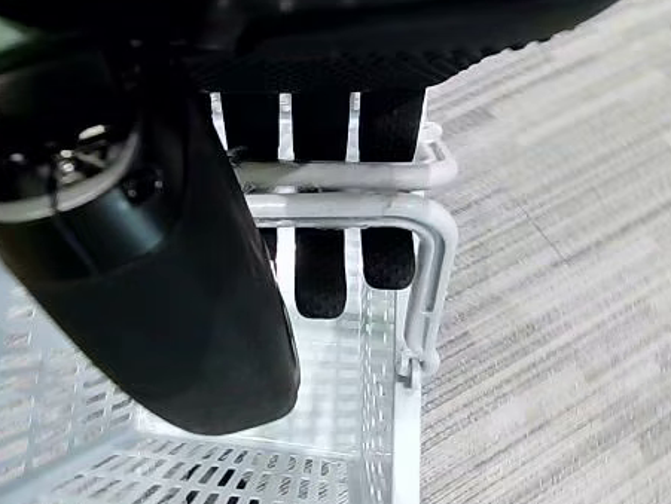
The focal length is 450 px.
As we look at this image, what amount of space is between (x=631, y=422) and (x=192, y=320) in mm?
749

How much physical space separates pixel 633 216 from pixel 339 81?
0.83 metres

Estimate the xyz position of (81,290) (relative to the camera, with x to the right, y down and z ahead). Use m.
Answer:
(-0.034, 0.005, 0.057)

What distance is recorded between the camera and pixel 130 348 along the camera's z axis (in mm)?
68

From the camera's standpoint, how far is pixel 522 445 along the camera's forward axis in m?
0.63

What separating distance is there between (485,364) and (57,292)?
67.2cm

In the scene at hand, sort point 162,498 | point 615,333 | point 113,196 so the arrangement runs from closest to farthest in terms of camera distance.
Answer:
point 113,196
point 162,498
point 615,333

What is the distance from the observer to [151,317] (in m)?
0.06

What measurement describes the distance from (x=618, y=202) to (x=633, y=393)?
292mm

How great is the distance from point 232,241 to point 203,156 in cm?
1.4

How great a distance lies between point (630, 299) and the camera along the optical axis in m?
0.71

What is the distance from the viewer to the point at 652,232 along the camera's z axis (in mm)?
749

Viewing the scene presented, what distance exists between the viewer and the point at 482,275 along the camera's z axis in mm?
709

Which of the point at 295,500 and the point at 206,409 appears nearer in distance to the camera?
the point at 206,409

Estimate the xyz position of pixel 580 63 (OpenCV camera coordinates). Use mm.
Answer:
(455, -354, 876)

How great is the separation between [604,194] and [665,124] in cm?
19.6

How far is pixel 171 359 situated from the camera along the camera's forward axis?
0.236 ft

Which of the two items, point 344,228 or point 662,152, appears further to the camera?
point 662,152

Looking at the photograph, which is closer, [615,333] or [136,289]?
[136,289]

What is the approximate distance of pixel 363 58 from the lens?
66 mm

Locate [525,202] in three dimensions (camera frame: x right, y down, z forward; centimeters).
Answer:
(30.3, -8.0, 75.5)

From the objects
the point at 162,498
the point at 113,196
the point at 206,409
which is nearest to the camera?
the point at 113,196

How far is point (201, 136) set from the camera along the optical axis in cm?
6.0
